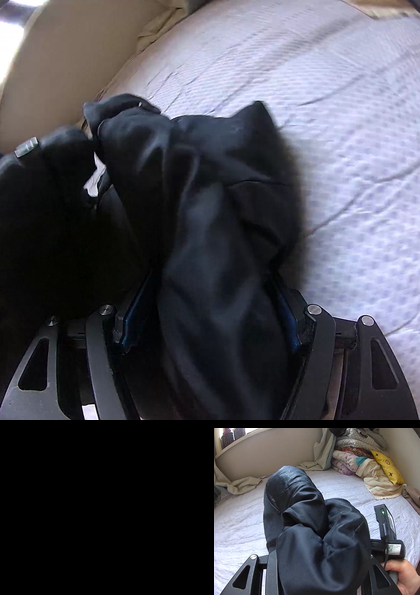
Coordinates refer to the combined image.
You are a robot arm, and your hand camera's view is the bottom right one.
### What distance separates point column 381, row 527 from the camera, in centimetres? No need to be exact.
11 centimetres

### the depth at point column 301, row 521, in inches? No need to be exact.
3 inches

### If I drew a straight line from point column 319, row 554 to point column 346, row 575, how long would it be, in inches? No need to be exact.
1 inch

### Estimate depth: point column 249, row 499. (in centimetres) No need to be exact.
49 centimetres

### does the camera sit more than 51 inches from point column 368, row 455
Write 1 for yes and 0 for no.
0

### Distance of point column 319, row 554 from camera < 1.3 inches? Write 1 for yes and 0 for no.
0

